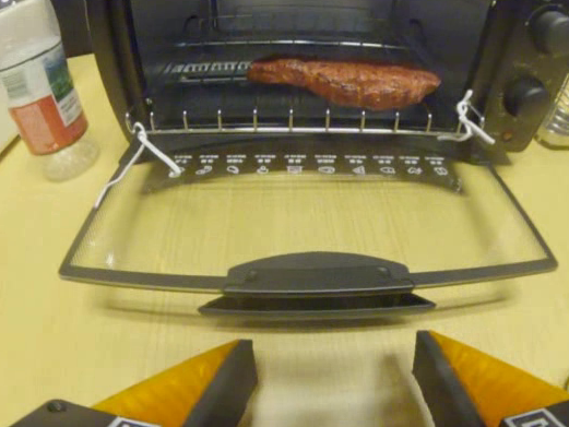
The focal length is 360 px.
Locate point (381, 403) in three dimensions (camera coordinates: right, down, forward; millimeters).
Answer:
(45, 109, 147)

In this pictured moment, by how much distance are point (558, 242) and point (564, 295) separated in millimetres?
52

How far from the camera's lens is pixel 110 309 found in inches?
7.63

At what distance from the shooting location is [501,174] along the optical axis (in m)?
0.26

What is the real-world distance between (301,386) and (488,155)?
0.24m

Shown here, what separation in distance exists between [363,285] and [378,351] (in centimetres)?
4.9

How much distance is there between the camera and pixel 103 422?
0.07 metres

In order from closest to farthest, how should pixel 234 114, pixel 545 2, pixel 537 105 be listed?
1. pixel 545 2
2. pixel 537 105
3. pixel 234 114

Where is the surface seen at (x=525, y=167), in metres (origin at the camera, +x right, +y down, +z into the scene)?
(0.220, -0.045, 0.262)

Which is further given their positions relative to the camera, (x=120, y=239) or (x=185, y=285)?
(x=120, y=239)

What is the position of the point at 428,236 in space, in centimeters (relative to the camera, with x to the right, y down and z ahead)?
(9.3, 1.8, 21.3)

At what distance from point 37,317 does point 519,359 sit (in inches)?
11.95

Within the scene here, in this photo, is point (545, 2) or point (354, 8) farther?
point (354, 8)

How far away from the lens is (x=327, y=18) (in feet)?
1.01

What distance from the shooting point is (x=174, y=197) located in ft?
0.83

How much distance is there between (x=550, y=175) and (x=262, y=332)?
0.958 ft

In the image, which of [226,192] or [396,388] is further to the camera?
[226,192]

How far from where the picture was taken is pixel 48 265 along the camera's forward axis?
0.22m

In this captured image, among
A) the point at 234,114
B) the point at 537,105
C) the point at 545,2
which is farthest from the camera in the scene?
the point at 234,114

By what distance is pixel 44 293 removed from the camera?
0.20 m

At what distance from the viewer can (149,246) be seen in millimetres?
223

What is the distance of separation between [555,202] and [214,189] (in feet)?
0.93

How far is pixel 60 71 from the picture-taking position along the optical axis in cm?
21.9
